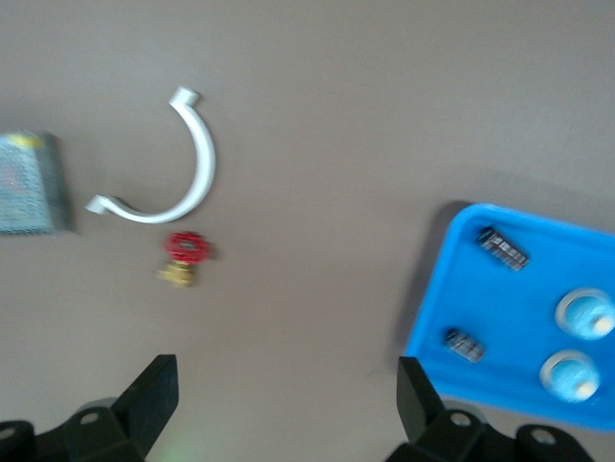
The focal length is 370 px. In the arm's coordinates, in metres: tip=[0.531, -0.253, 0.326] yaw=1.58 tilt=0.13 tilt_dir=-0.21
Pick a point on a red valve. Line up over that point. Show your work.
Red valve: pixel (184, 252)
Spot straight below the gripper: (310, 226)
Error right in the image ≈ -0.157 m
Error up in the image ≈ -0.025 m
Image right, in the arm's axes = (cos(yaw), sin(yaw)) = (cos(1.58), sin(1.58)) = (-0.009, 1.000)
Image up, in the arm's axes = (-sin(yaw), cos(yaw)) = (-1.000, -0.009)
Move = error right * image right + error up * image up = -0.157 * (-0.009, 1.000) + (-0.025) * (-1.000, -0.009) = (0.026, -0.157) m
Target = tip + move = (0.531, -0.253) + (0.026, -0.157) = (0.557, -0.410) m
Distance to move = sqrt(0.026^2 + (-0.157)^2) = 0.159 m
Lined up before the move (within 0.02 m)? 0.159 >= 0.02, so no
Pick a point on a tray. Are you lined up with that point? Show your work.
Tray: pixel (508, 298)
Spot straight below the gripper: (310, 226)
Error right in the image ≈ 0.269 m
Error up in the image ≈ -0.102 m
Image right, in the arm's axes = (cos(yaw), sin(yaw)) = (cos(1.58), sin(1.58)) = (-0.009, 1.000)
Image up, in the arm's axes = (-sin(yaw), cos(yaw)) = (-1.000, -0.009)
Move = error right * image right + error up * image up = 0.269 * (-0.009, 1.000) + (-0.102) * (-1.000, -0.009) = (0.100, 0.270) m
Target = tip + move = (0.531, -0.253) + (0.100, 0.270) = (0.631, 0.017) m
Distance to move = sqrt(0.100^2 + 0.270^2) = 0.288 m
Lined up (within 0.02 m)? 0.288 >= 0.02, so no
